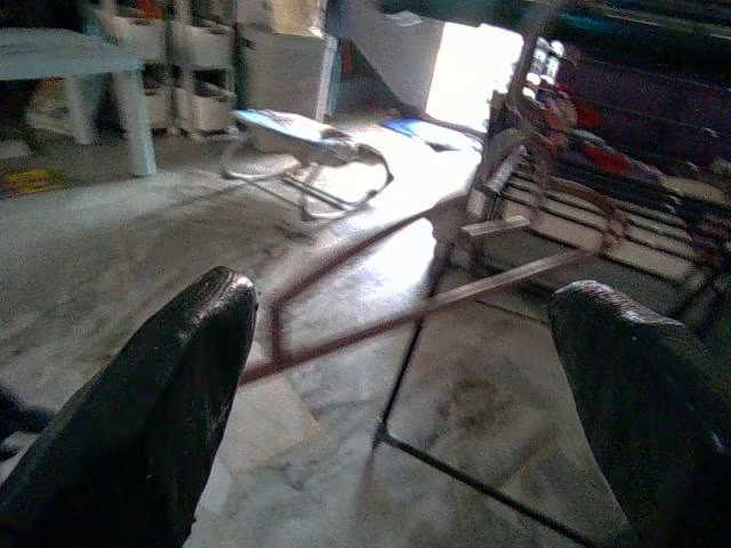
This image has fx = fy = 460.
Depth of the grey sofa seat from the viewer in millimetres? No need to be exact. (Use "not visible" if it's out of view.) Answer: not visible
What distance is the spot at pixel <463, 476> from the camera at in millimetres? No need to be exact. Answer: 891
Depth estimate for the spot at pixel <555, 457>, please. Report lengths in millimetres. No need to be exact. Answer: 980
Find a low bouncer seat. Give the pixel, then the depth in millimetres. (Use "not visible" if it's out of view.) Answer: <297, 136>, 1468 millimetres
